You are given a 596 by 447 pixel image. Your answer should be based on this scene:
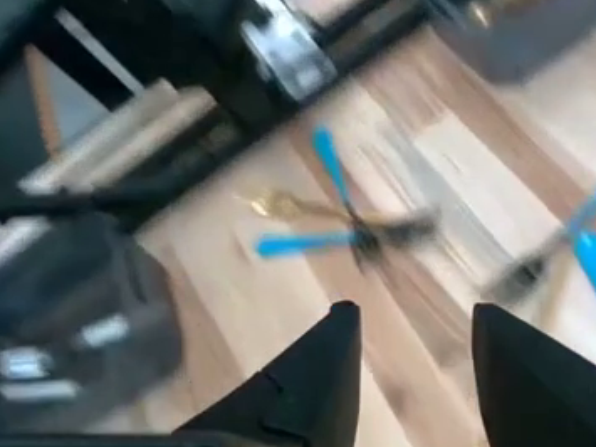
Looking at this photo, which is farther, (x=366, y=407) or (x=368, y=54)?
(x=368, y=54)

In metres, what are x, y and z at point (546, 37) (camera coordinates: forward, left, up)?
(0.422, -0.201, 0.150)

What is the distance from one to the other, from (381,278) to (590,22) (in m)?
0.274

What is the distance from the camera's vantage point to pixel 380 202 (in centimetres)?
45.4

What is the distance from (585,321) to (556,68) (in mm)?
221

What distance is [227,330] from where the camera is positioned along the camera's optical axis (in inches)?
18.21

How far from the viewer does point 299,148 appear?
0.526 metres

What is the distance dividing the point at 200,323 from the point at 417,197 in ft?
0.696

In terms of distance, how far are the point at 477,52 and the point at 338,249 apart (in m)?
0.200

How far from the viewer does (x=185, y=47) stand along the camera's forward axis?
0.457 m

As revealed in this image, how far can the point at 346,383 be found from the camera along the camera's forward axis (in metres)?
0.081

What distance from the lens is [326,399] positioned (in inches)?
2.67

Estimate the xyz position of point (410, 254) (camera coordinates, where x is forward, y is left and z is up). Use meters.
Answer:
(0.417, -0.088, -0.024)

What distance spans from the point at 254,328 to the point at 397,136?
0.672ft

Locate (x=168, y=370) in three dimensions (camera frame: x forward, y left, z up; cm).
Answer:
(46.3, 10.4, -12.1)

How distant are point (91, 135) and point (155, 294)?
0.874 ft

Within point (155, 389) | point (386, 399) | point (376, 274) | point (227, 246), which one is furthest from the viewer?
point (227, 246)

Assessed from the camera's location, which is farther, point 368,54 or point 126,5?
point 368,54

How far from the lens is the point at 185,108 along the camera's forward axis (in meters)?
0.607

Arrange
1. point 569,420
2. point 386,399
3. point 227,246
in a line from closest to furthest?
1. point 569,420
2. point 386,399
3. point 227,246

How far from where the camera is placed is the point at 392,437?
1.178 feet

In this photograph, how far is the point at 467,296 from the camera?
1.248ft

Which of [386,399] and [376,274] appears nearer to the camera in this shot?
[386,399]
